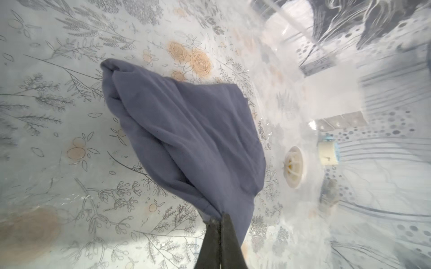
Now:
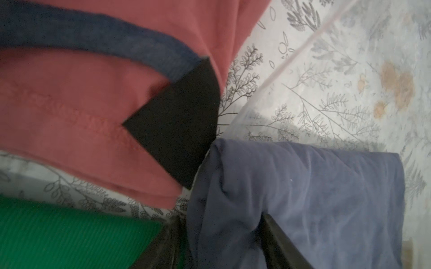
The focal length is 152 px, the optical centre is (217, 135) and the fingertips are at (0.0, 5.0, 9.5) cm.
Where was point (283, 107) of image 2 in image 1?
[37, 76]
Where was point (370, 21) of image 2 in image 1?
[138, 10]
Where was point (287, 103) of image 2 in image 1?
[41, 72]
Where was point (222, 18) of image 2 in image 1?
out of view
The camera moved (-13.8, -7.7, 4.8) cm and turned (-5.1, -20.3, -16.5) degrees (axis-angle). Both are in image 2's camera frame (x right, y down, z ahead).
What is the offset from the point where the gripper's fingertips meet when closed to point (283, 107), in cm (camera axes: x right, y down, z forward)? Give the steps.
In image 1: (37, 76)
Lens distortion: small
Without the rotation = (37, 76) rotated by (5.1, 20.3, 16.5) degrees = (144, 45)
Shift in x = 144 − 283 = -139 px
Pixels from centre = 144 − 217 = -73 px
Depth = (focal length × move right − pixels from centre × move ahead) ÷ shift = (152 × (-13.8) − (-73) × 4.8) ÷ (-139) = (-2097.6 − (-350.4)) ÷ (-139) = -1747.2 ÷ (-139) = 12.6 cm
Right of the camera = (x − centre x) × depth ÷ focal length = (283 − 217) × 12.6 ÷ 152 = 5.5 cm
Down from the camera = (y − centre y) × depth ÷ focal length = (107 − 135) × 12.6 ÷ 152 = -2.3 cm
From the fingertips = (right, down, depth) − fingertips = (5.5, -2.3, 12.6) − (0.0, 5.0, 9.5) = (5.5, -7.3, 3.1) cm
If I closed now, would that point be between the fingertips? no
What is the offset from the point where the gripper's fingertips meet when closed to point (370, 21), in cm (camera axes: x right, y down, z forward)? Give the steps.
In image 1: (138, 10)
Lens distortion: small
Without the rotation = (138, 10) rotated by (5.1, 20.3, 16.5) degrees = (233, -14)
Shift in x = 233 − 370 = -137 px
Pixels from centre = 233 − 217 = 16 px
Depth = (focal length × move right − pixels from centre × move ahead) ÷ shift = (152 × (-13.8) − 16 × 4.8) ÷ (-137) = (-2097.6 − 76.8) ÷ (-137) = -2174.4 ÷ (-137) = 15.9 cm
Right of the camera ≈ 16.1 cm
Down from the camera ≈ -11.2 cm
From the fingertips = (right, down, depth) − fingertips = (16.1, -11.2, 15.9) − (0.0, 5.0, 9.5) = (16.1, -16.2, 6.4) cm
If I closed now, would that point be between the fingertips? no
